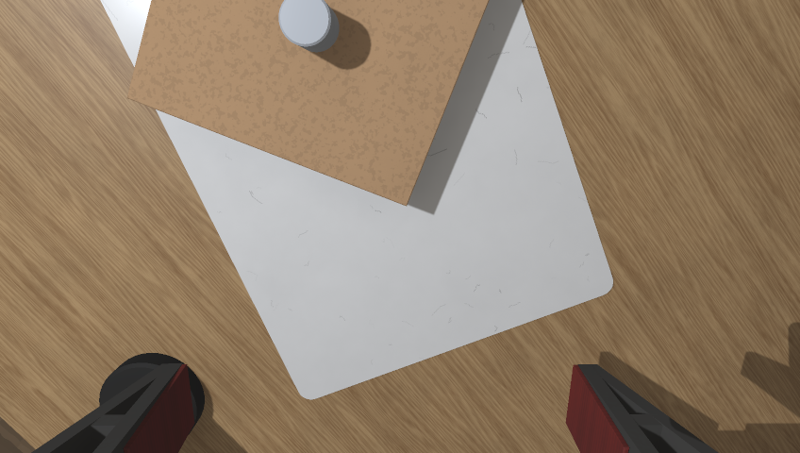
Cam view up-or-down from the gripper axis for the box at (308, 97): up
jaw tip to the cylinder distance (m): 0.270
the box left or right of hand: left
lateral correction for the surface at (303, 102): left
